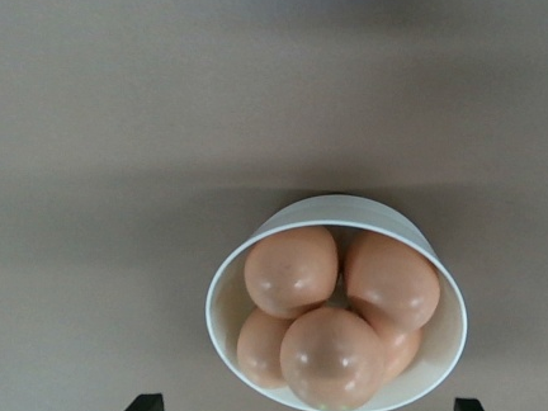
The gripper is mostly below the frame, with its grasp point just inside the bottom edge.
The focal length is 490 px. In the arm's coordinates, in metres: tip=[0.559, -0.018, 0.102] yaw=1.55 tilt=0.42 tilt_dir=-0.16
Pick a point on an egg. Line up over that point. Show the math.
Egg: pixel (293, 265)
Going straight down, the gripper lands at: (323, 325)
Gap right in the image ≈ -0.014 m
Gap up in the image ≈ 0.018 m
Image right, in the arm's axes = (cos(yaw), sin(yaw)) = (cos(1.55), sin(1.55)) = (0.021, 1.000)
Image up, in the arm's axes = (-sin(yaw), cos(yaw)) = (-1.000, 0.021)
Move = gap right × image right + gap up × image up = -0.014 × (0.021, 1.000) + 0.018 × (-1.000, 0.021) = (-0.018, -0.014) m
Target = tip + move = (0.559, -0.018) + (-0.018, -0.014) = (0.541, -0.032) m
Distance to move = √((-0.018)² + (-0.014)²) = 0.023 m
Lined up already (within 0.02 m)? 0.023 ≥ 0.02, so no
